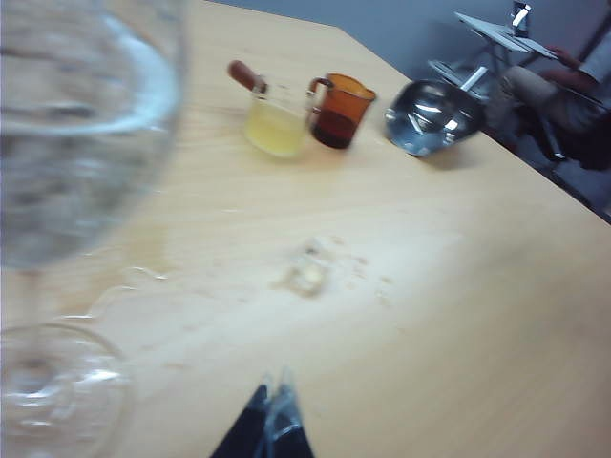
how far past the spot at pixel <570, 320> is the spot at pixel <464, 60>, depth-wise 283.7cm
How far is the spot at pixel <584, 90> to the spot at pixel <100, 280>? 275.1cm
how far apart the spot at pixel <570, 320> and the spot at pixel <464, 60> 325.9cm
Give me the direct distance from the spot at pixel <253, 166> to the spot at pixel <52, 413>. 25.4cm
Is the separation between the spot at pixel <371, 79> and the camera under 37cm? No
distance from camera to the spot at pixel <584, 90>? 235.1cm
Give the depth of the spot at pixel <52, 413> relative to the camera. 18.4cm
